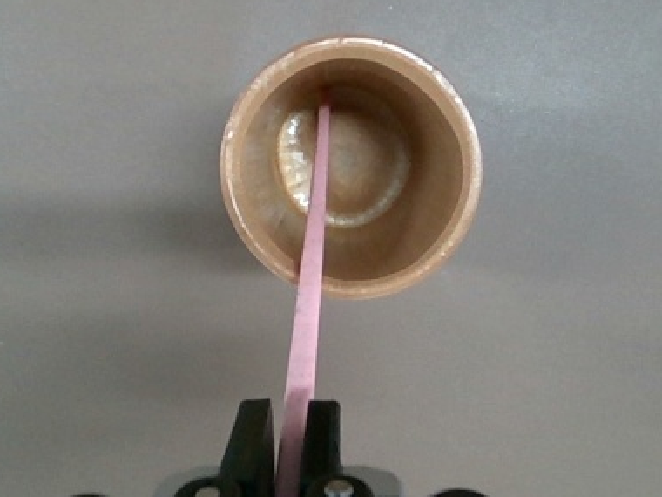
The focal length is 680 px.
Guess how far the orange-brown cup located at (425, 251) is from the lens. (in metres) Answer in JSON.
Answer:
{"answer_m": 0.213}
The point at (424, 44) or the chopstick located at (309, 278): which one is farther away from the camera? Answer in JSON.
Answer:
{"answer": "point at (424, 44)"}
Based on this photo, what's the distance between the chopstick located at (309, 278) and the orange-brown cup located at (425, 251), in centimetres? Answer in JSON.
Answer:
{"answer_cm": 3.9}
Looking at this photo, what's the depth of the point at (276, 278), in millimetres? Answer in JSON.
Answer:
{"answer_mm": 338}
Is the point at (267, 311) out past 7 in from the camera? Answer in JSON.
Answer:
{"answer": true}
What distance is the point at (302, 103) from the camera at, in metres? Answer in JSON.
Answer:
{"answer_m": 0.296}
